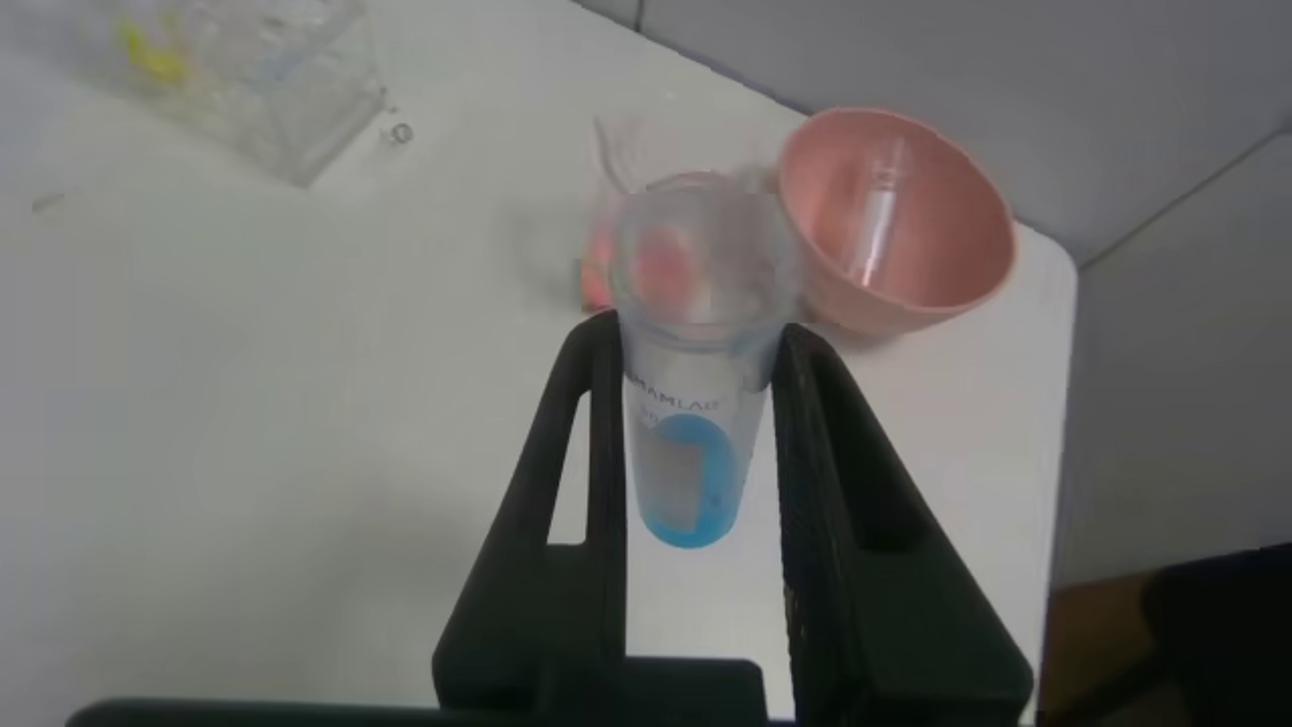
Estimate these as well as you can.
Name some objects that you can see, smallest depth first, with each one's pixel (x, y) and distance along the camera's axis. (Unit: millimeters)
1. clear plastic container: [285, 85], 344 mm
2. pink bowl: [951, 249], 419 mm
3. clear plastic tube: [891, 162], 424 mm

